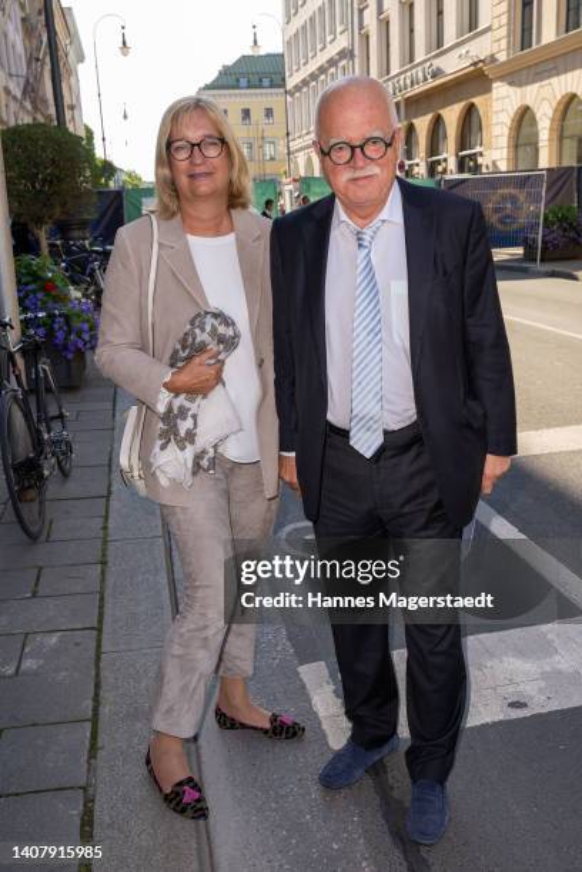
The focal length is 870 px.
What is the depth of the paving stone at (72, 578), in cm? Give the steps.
Edge pixels: (38, 582), (99, 578)
Physical size ~ 29.9 cm
Apparent size = sqrt((99 - 38)**2 + (582 - 578)**2) = 61 px
Depth = focal length * physical size / apparent size = 870 * 29.9 / 61 = 426.4 cm
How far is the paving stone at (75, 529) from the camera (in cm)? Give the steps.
Edge pixels: (49, 530), (101, 527)
Physical size ~ 29.6 cm
Apparent size = sqrt((101 - 49)**2 + (530 - 527)**2) = 52 px
Depth = focal length * physical size / apparent size = 870 * 29.6 / 52 = 495.2 cm
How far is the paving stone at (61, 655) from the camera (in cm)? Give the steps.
Edge pixels: (21, 655), (94, 652)
Physical size ~ 29.1 cm
Apparent size = sqrt((94 - 21)**2 + (655 - 652)**2) = 73 px
Depth = focal length * physical size / apparent size = 870 * 29.1 / 73 = 346.8 cm
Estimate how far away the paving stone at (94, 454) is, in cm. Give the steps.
Edge pixels: (73, 454), (110, 454)
Physical size ~ 27.2 cm
Apparent size = 110 - 73 = 37 px
Depth = focal length * physical size / apparent size = 870 * 27.2 / 37 = 639.6 cm
